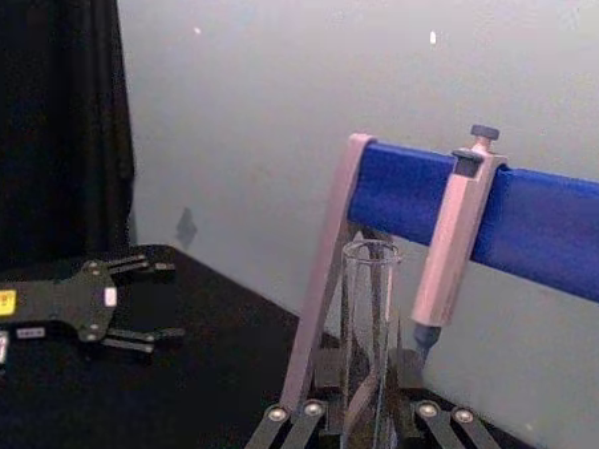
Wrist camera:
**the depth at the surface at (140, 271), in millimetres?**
About 481 millimetres.

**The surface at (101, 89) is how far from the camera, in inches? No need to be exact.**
About 39 inches.

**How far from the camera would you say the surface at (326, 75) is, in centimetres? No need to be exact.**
About 61 centimetres.

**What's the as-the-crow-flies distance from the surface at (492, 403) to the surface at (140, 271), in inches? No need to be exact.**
About 14 inches.

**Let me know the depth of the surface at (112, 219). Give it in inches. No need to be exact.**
About 41 inches.

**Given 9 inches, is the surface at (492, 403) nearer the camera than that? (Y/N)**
N.

